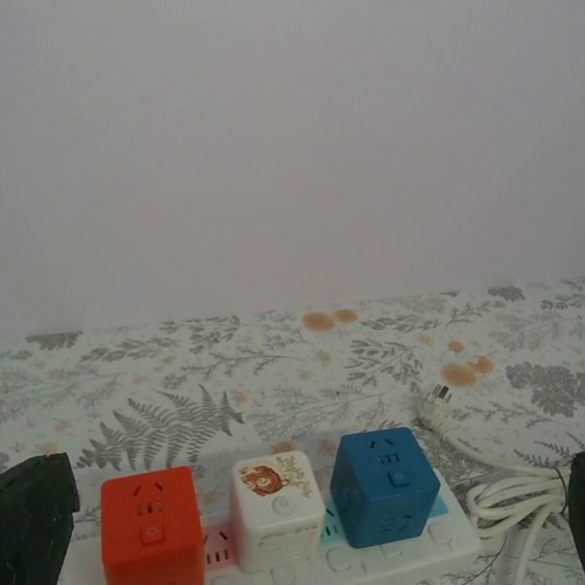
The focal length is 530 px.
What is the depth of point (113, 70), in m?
0.466
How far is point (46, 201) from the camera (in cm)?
51.4
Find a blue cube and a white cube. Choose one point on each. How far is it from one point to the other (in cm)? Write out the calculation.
Blue cube: at (383, 478), depth ≈ 37.0 cm
White cube: at (278, 508), depth ≈ 34.5 cm
Gap across the image ≈ 7.3 cm
Depth gap = 37.0 − 34.5 = 2.5 cm
Total distance = √(gap across the image² + depth gap²) = √(7.3² + 2.5²) = 7.7 cm
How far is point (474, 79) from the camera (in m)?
0.580
